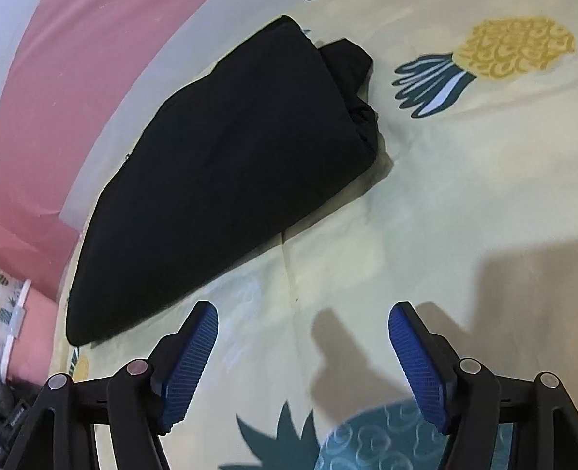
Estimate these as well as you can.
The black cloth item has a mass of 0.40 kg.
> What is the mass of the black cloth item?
The black cloth item has a mass of 0.40 kg.
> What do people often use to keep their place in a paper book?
A bookmark
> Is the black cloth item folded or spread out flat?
Folded up
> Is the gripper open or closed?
The gripper is open, with its two fingers apart.
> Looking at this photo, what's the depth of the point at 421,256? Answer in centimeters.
14.2
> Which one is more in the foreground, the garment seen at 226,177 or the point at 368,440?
point at 368,440
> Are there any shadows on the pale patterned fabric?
Yes, soft shadows fall across the pale fabric.
